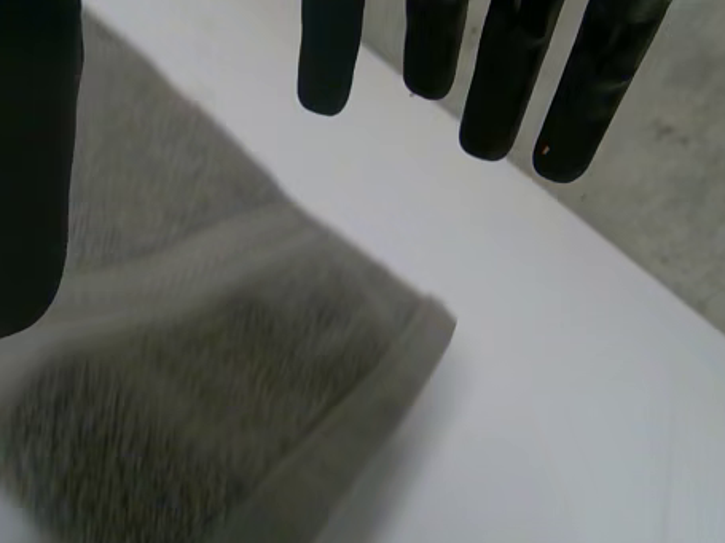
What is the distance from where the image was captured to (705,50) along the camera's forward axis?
55.1 cm

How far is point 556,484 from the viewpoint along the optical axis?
27.0cm

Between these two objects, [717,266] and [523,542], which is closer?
[523,542]

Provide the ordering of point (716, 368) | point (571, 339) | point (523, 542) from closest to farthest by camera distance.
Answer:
point (523, 542) → point (571, 339) → point (716, 368)

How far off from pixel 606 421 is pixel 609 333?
11.3cm

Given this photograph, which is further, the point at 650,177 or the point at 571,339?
the point at 650,177

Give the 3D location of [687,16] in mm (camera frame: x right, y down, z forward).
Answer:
(276, -217, 549)

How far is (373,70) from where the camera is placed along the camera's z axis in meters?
0.630

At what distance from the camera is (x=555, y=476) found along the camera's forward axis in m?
0.273

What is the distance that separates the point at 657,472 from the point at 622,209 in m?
0.344

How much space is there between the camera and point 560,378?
0.340 metres

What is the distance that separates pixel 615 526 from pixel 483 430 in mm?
71

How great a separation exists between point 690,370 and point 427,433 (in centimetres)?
31.0

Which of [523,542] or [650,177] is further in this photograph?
[650,177]

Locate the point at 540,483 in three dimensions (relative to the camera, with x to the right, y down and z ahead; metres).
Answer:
(0.074, 0.088, 0.265)

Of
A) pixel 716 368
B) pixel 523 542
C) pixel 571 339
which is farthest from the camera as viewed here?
pixel 716 368

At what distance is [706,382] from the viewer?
1.549 ft

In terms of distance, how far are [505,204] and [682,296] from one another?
0.213m

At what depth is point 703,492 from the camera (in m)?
0.342

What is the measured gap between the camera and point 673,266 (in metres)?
0.611

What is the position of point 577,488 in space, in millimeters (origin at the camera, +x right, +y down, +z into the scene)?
(93, 94, 277)

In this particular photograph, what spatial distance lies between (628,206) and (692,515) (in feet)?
1.174

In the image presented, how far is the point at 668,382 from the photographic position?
1.394ft
